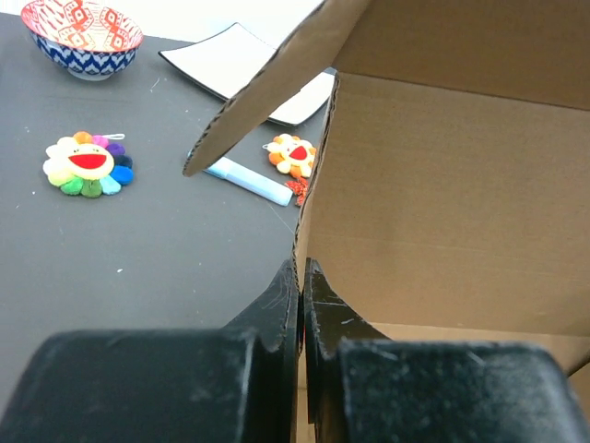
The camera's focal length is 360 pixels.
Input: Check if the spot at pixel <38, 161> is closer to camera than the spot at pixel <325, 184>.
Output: Nope
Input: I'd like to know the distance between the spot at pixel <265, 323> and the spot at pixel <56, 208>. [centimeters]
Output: 29.5
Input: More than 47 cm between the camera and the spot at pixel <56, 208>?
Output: Nope
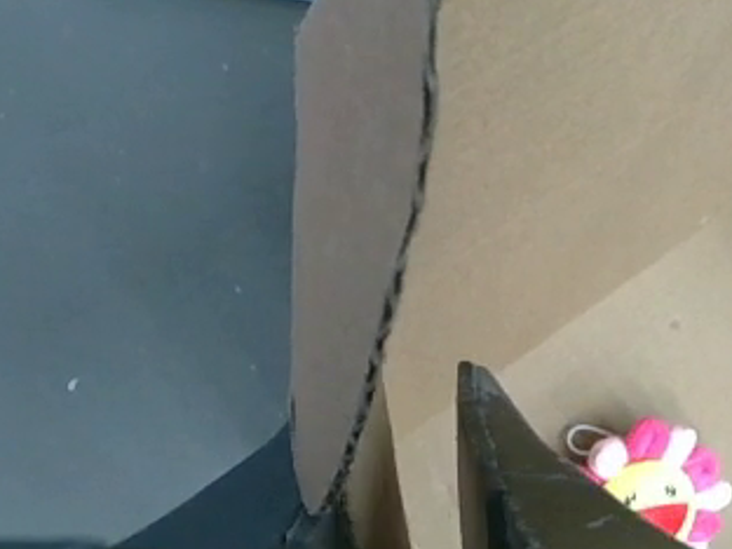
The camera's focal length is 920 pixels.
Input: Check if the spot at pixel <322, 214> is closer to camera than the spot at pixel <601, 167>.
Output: Yep
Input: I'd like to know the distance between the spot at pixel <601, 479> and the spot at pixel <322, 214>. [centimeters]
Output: 26.1
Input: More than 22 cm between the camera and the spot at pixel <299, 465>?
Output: Nope
